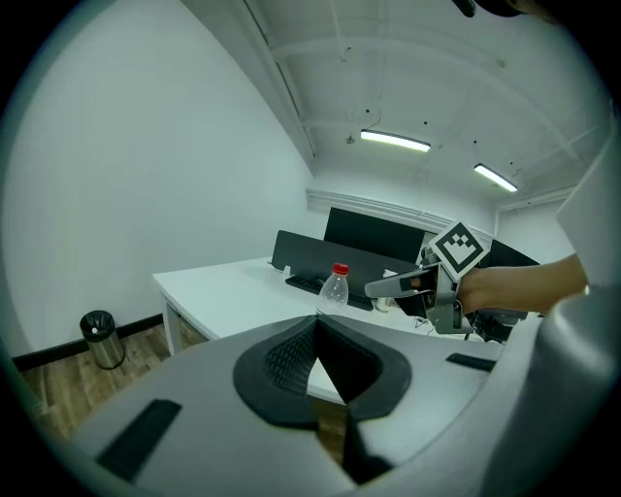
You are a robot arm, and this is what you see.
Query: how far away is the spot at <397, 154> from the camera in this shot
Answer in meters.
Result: 2.848 m
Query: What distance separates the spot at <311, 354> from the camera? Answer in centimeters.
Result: 9.4 cm
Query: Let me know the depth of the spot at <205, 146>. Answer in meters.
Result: 0.934 m
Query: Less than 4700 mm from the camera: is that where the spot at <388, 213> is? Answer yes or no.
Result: yes
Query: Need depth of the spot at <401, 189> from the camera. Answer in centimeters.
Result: 311.8 cm
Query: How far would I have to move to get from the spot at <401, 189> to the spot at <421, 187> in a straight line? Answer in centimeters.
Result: 54.8 cm
